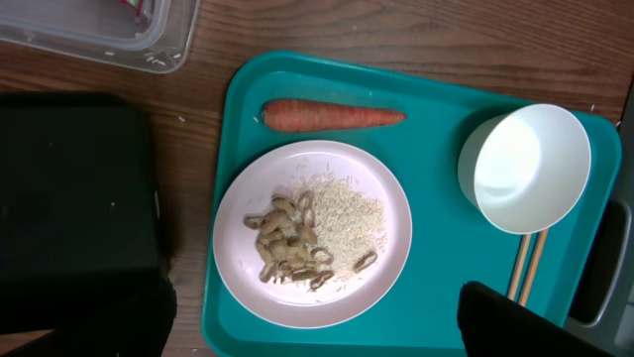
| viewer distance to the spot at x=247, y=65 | 0.266 m |
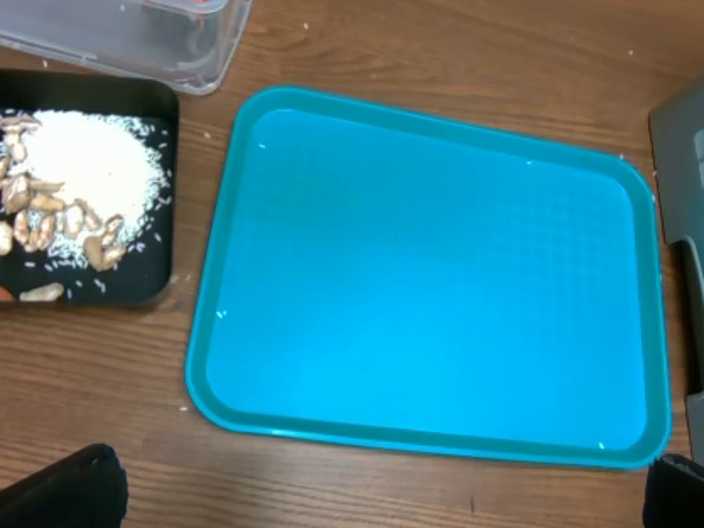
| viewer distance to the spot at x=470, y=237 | 0.501 m |
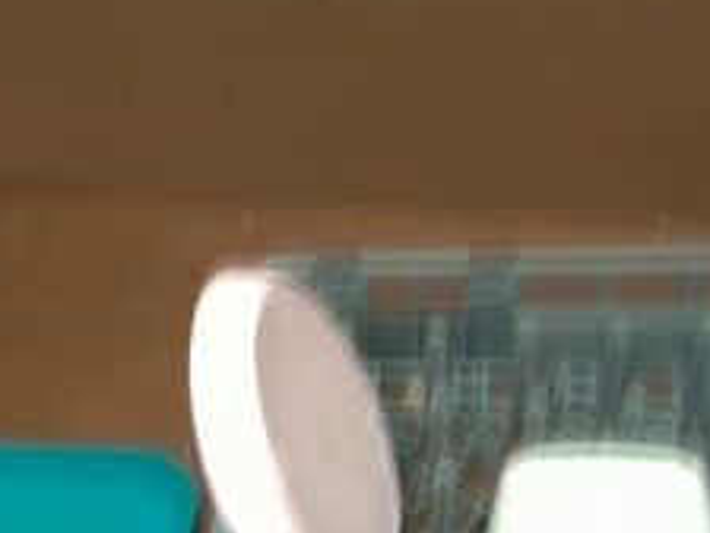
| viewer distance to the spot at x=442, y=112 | 0.821 m |
